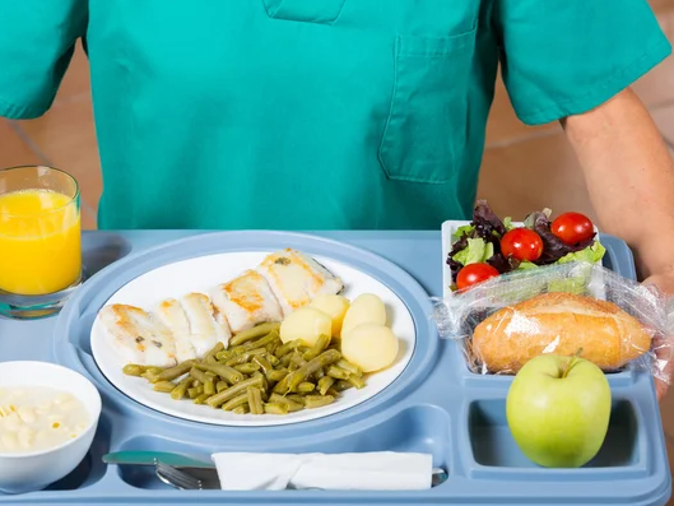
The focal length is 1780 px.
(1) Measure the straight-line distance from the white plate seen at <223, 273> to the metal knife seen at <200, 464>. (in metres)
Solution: About 0.25 meters.
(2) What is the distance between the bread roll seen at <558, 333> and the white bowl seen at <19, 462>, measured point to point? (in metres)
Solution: Somewhere around 0.39 meters.
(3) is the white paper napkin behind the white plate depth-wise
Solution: nope
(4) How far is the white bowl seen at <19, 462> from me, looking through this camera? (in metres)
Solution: Its depth is about 1.14 meters.
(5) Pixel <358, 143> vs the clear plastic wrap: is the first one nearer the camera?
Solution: nope
